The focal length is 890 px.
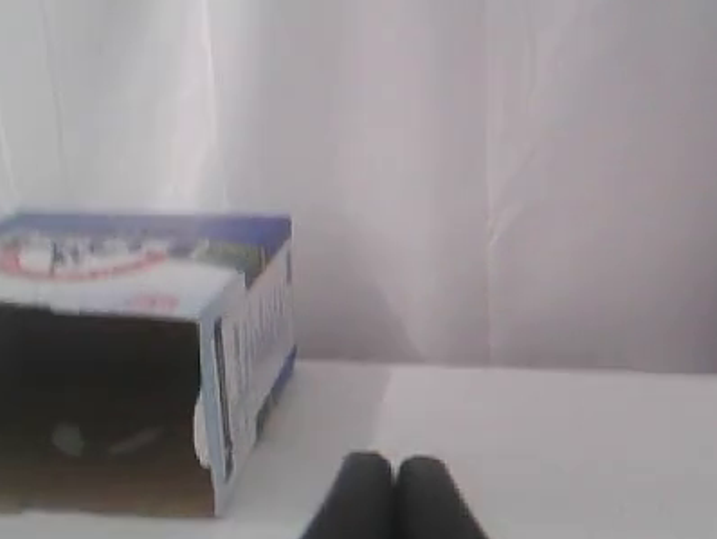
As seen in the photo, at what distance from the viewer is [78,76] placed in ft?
2.737

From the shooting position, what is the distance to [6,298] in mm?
564

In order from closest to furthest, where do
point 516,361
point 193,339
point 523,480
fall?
point 193,339 → point 523,480 → point 516,361

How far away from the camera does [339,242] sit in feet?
2.779

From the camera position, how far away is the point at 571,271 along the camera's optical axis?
0.818 m

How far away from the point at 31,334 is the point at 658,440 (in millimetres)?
515

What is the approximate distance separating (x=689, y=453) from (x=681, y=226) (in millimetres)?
239

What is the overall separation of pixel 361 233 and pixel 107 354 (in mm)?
252

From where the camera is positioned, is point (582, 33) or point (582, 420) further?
point (582, 33)

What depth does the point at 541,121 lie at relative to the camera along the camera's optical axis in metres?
0.777

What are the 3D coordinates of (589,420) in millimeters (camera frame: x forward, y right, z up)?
(679, 179, -117)

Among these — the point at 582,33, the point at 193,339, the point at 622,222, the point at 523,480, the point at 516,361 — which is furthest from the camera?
the point at 516,361

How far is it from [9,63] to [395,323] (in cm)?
43.2

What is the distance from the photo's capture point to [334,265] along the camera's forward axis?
0.856 m

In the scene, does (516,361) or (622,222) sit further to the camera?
(516,361)

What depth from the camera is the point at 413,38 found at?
0.769 metres

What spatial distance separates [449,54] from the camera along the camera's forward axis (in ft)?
2.522

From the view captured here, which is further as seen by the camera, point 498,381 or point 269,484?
point 498,381

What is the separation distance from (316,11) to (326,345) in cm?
31.8

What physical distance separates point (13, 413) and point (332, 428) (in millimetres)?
257

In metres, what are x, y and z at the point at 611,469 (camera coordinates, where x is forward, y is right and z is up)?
(0.613, 0.177, -0.140)

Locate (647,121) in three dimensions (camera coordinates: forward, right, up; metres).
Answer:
(0.763, 0.250, 0.128)

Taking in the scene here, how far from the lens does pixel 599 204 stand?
0.794m
